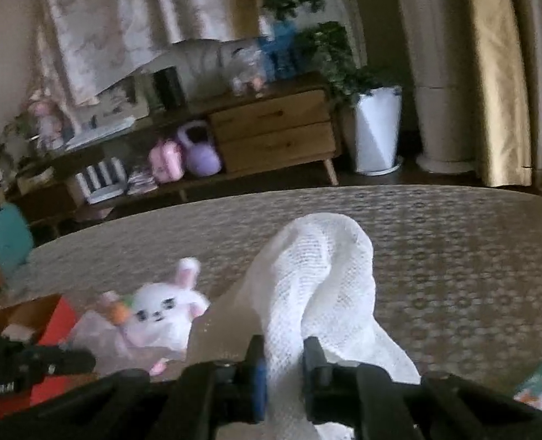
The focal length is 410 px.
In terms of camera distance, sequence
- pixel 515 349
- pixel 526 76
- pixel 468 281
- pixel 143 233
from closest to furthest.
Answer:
pixel 515 349
pixel 468 281
pixel 143 233
pixel 526 76

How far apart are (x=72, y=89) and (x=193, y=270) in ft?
6.063

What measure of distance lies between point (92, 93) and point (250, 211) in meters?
1.598

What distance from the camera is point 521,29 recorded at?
1186 mm

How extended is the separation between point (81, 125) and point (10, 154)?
606 millimetres

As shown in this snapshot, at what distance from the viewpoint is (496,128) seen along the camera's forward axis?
136.3 centimetres

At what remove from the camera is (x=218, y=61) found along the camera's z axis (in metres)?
1.936

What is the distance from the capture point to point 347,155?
1896mm

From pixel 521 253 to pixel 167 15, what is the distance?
1.766 meters

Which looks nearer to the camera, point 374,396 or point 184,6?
point 374,396

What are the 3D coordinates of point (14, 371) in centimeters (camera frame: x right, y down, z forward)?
(-21.4, 12.1, 27.5)

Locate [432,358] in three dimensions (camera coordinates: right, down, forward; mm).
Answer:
(153, 129, 353)

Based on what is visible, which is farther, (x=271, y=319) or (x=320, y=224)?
(x=320, y=224)

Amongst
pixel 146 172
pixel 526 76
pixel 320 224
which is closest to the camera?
pixel 320 224

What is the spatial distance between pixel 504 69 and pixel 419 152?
0.683m

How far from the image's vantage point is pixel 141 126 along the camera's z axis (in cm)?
184.1

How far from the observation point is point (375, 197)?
66.0 centimetres

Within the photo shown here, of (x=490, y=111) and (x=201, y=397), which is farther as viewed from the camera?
(x=490, y=111)

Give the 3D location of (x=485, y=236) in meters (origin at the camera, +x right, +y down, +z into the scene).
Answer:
(0.285, 0.018, 0.494)

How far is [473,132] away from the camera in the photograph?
1543 millimetres

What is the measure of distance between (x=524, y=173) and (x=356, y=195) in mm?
1133

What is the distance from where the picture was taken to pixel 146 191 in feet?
6.295

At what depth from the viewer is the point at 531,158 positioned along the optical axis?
1388 millimetres
